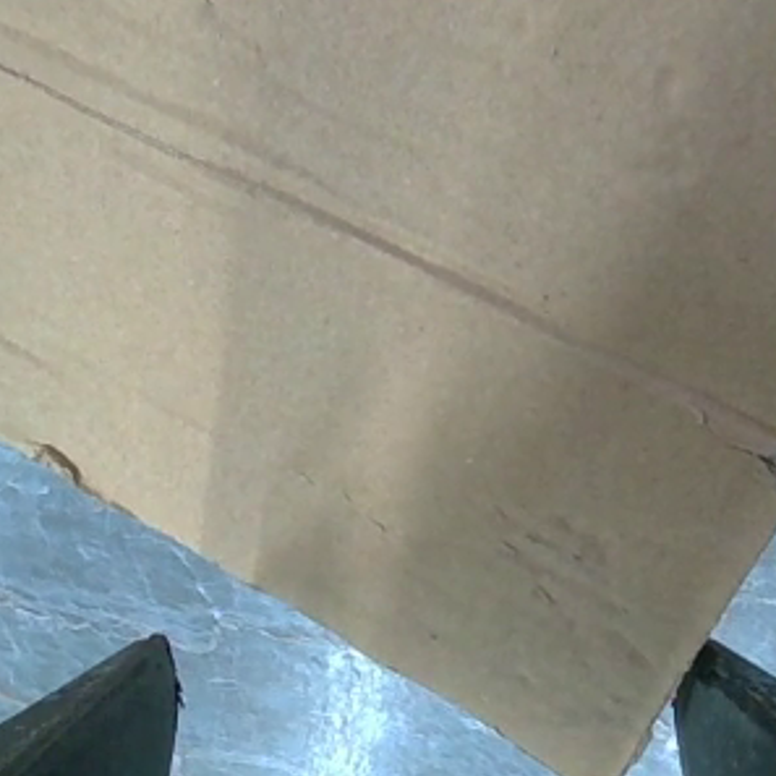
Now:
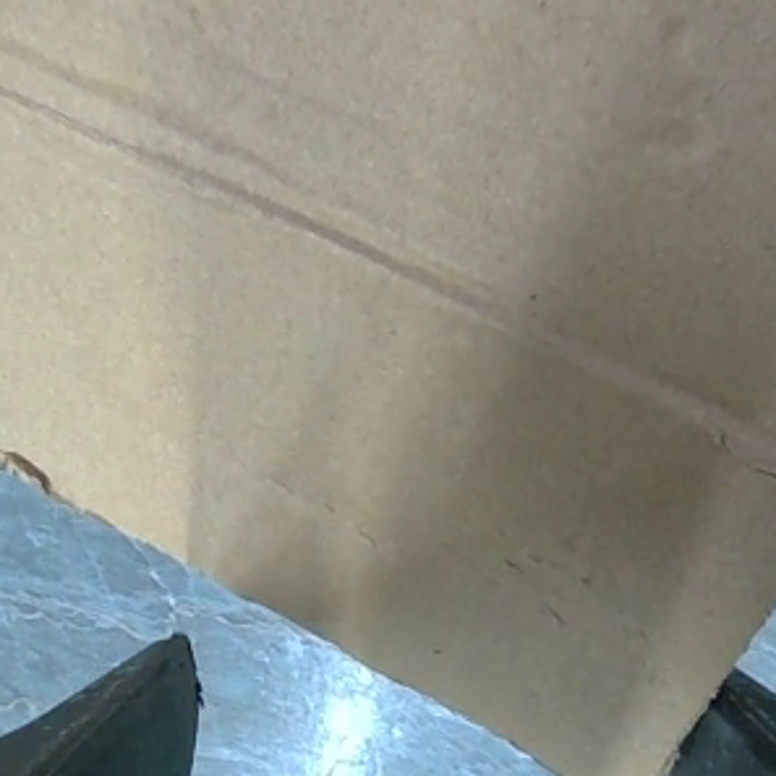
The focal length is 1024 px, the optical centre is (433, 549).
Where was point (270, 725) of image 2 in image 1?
[308, 734]
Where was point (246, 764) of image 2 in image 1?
[283, 771]
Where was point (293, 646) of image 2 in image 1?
[335, 660]
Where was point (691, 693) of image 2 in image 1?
moved
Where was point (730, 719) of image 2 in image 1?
on the gripper
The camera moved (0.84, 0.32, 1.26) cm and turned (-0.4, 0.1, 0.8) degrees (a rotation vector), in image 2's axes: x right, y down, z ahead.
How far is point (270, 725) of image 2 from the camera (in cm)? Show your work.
Match in image 1: (308, 734)
Lens distortion: small
Without the rotation = (308, 734) rotated by (0.4, -0.1, -0.8) degrees = (309, 728)
Parallax in x = 309 − 270 = 39 px
Pixels from centre = 309 − 433 = -124 px
Depth = (focal length × move right − pixels from centre × move ahead) / parallax = (1024 × 0.84 − (-124) × 1.26) / 39 = (860.16 − (-156.24)) / 39 = 1016.4 / 39 = 26.1 cm
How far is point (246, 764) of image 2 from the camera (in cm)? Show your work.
Match in image 1: (283, 771)
Lens distortion: small
Without the rotation = (283, 771) rotated by (0.4, -0.1, -0.8) degrees = (284, 766)
Parallax in x = 284 − 246 = 38 px
Pixels from centre = 284 − 433 = -149 px
Depth = (focal length × move right − pixels from centre × move ahead) / parallax = (1024 × 0.84 − (-149) × 1.26) / 38 = (860.16 − (-187.74)) / 38 = 1047.9 / 38 = 27.6 cm
